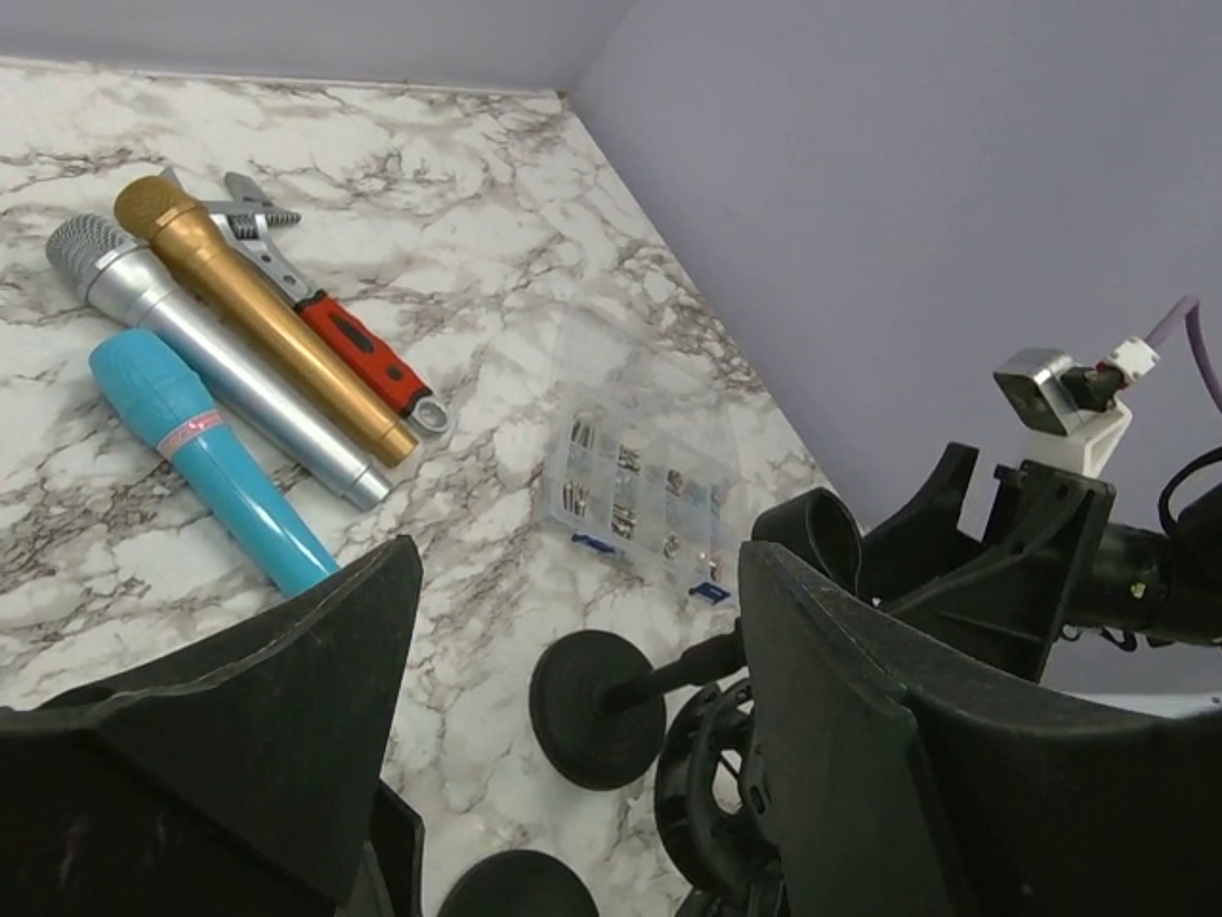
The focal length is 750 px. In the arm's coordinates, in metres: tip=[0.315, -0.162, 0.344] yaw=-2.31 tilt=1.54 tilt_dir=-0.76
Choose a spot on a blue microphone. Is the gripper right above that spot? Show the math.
Blue microphone: at (155, 392)
Spot straight below the gripper: (207, 836)
Error right in the picture ≈ -0.101 m
Error up in the picture ≈ 0.199 m
Picture right, in the arm's axes = (cos(yaw), sin(yaw)) = (cos(-2.31), sin(-2.31)) = (-0.674, -0.739)
Picture up, in the arm's axes = (-sin(yaw), cos(yaw)) = (0.739, -0.674)
Move = error right * picture right + error up * picture up = -0.101 * (-0.674, -0.739) + 0.199 * (0.739, -0.674) = (0.215, -0.059) m
Goal = tip + move = (0.315, -0.162) + (0.215, -0.059) = (0.530, -0.221) m
Distance to move = sqrt(0.215^2 + (-0.059)^2) = 0.223 m
Lined up (within 0.02 m)? 0.223 >= 0.02, so no
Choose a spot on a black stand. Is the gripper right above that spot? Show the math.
Black stand: at (596, 692)
Spot straight below the gripper: (207, 836)
Error right in the picture ≈ 0.216 m
Error up in the picture ≈ 0.116 m
Picture right, in the arm's axes = (cos(yaw), sin(yaw)) = (cos(-2.31), sin(-2.31)) = (-0.674, -0.739)
Picture up, in the arm's axes = (-sin(yaw), cos(yaw)) = (0.739, -0.674)
Move = error right * picture right + error up * picture up = 0.216 * (-0.674, -0.739) + 0.116 * (0.739, -0.674) = (-0.060, -0.238) m
Goal = tip + move = (0.315, -0.162) + (-0.060, -0.238) = (0.255, -0.400) m
Distance to move = sqrt((-0.060)^2 + (-0.238)^2) = 0.245 m
Lined up (within 0.02 m)? 0.245 >= 0.02, so no
